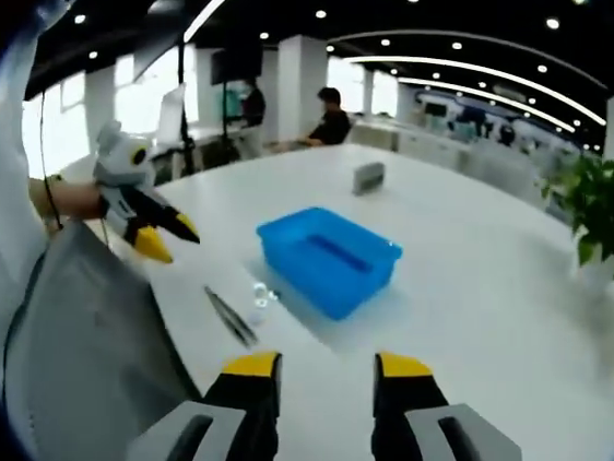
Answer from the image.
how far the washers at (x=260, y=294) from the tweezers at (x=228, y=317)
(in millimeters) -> 52
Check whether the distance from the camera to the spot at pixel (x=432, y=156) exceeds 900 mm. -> Yes.
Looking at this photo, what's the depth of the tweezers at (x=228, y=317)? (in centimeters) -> 25.1
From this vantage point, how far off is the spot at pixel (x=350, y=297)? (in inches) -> 9.1
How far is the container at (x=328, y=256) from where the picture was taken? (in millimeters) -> 351
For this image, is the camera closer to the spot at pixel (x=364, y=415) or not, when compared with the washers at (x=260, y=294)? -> Yes.
